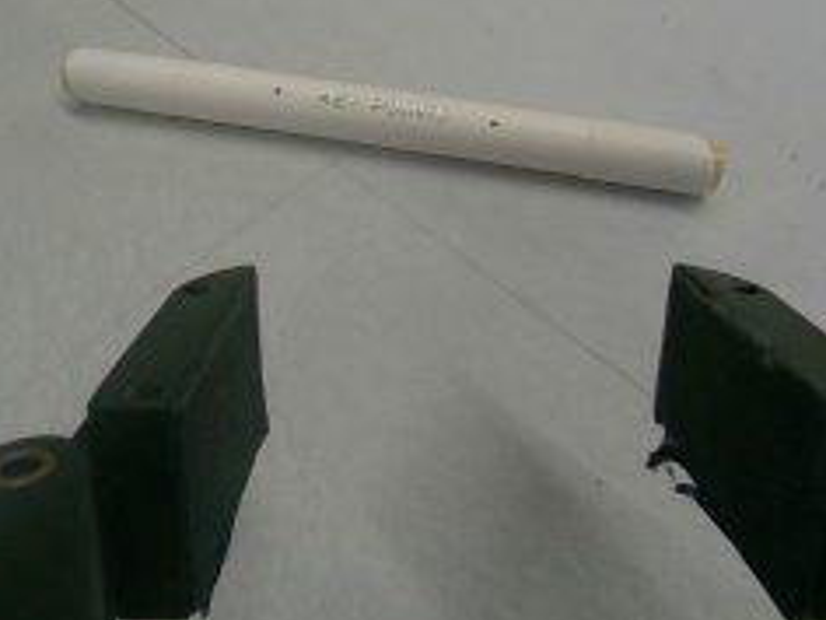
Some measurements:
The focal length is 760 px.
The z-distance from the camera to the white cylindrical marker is 6 inches.
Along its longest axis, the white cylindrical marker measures 6 inches.
